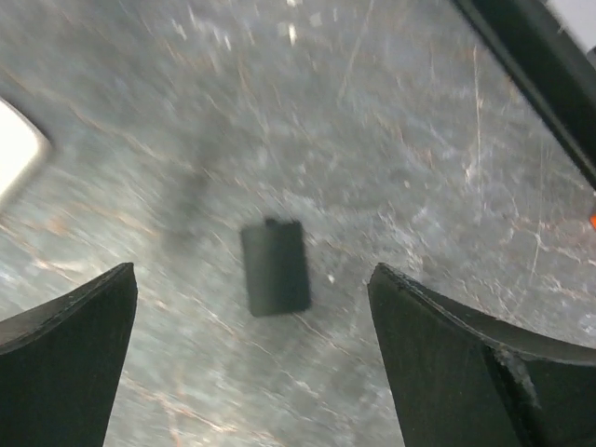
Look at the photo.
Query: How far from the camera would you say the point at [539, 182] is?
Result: It's roughly 0.265 meters from the lens.
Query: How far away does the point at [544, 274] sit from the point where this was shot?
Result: It's about 0.261 meters away.
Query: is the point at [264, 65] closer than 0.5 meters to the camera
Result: Yes.
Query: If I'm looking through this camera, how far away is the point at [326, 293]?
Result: Its depth is about 0.254 meters.
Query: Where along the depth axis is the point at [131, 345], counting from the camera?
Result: Somewhere near 0.245 meters.
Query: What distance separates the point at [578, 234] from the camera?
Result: The depth is 0.264 meters.
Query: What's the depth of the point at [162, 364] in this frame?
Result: Close to 0.246 meters.
